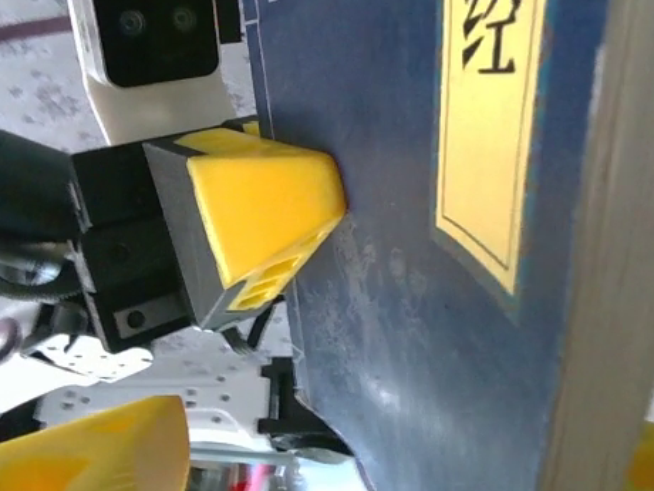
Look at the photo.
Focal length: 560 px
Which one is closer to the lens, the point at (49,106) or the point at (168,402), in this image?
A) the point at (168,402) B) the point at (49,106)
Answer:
A) the point at (168,402)
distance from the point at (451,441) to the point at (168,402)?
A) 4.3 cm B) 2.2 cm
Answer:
A) 4.3 cm
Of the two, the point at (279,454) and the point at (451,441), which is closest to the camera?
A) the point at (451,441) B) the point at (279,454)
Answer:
A) the point at (451,441)
